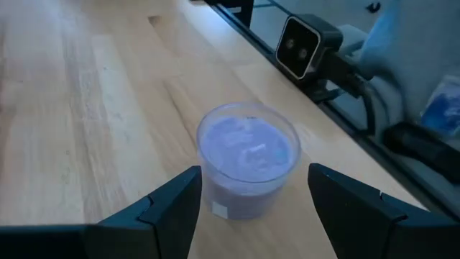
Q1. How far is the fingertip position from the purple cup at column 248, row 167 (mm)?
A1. 5

